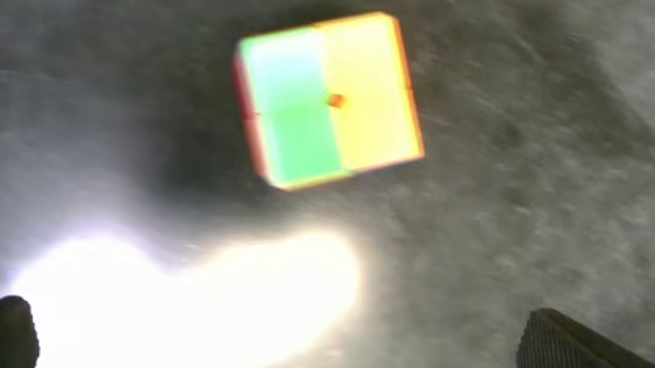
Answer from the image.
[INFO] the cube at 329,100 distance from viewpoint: 0.171 meters.
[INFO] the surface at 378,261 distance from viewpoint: 0.233 meters.
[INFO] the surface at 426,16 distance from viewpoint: 0.229 meters.
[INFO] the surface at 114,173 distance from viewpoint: 0.204 meters.
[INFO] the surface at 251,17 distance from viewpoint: 0.212 meters.
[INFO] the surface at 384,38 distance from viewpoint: 0.175 meters.
